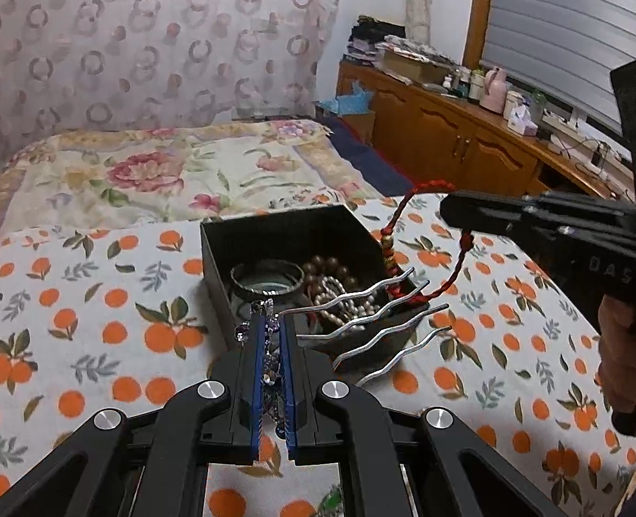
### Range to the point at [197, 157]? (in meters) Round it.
Roughly 1.07 m.

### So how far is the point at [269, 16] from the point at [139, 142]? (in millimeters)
That's roughly 1230 mm.

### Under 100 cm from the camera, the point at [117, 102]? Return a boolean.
false

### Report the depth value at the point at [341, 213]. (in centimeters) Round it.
30 cm, roughly.

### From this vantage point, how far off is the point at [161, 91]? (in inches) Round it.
Somewhere near 65 in.

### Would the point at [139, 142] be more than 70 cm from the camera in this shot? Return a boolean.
true

